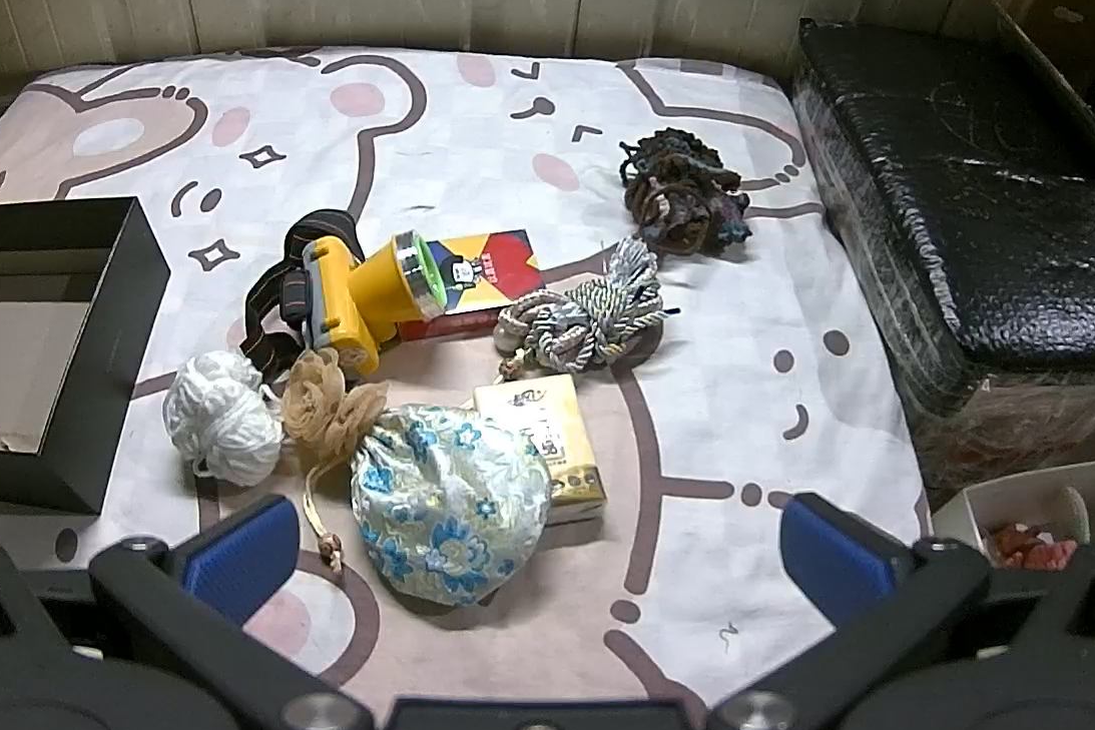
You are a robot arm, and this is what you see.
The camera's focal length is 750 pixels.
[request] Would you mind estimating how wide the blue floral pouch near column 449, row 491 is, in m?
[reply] 0.095 m
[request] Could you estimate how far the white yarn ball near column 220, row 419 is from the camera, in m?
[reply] 0.340 m
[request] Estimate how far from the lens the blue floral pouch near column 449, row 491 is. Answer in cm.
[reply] 33.2 cm
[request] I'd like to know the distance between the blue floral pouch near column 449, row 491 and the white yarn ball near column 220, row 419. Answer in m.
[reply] 0.119 m
